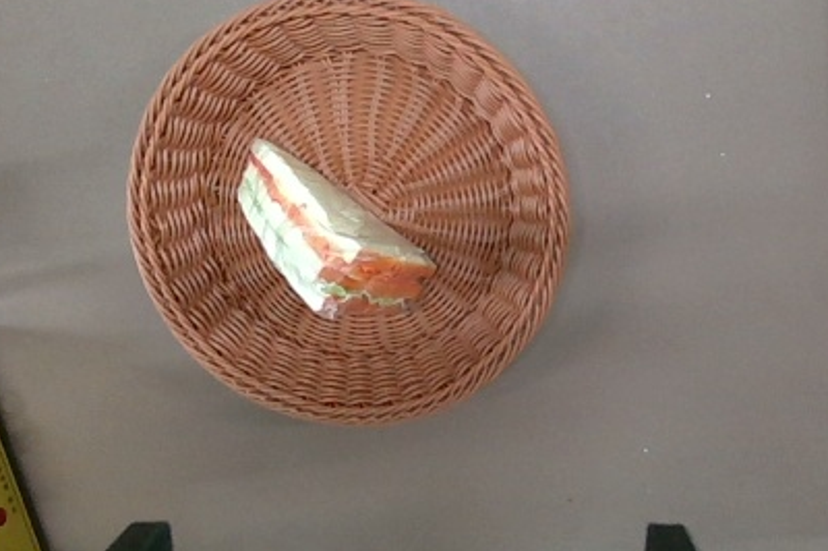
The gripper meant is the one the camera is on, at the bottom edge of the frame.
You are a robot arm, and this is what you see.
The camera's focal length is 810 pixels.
The depth of the sandwich is 18.7 in.
Per the wrist feed, pointing the jaws at the sandwich needs a move up.
The round reddish-brown basket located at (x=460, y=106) lies roughly 16.8 in from the fingertips.
Relative to the jaws, the side-to-side position of the sandwich is 2.9 in left.
